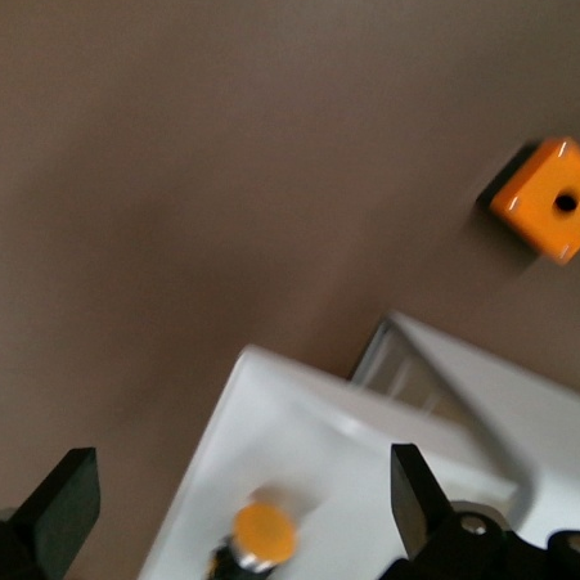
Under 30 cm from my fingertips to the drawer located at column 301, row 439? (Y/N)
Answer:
Y
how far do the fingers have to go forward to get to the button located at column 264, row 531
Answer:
10.6 cm
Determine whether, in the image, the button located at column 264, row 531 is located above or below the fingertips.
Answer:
below
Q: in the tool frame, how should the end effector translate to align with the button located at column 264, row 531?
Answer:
right 0.4 cm, then down 10.0 cm
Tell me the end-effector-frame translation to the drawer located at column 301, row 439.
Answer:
right 2.5 cm, then down 4.8 cm, then forward 11.5 cm
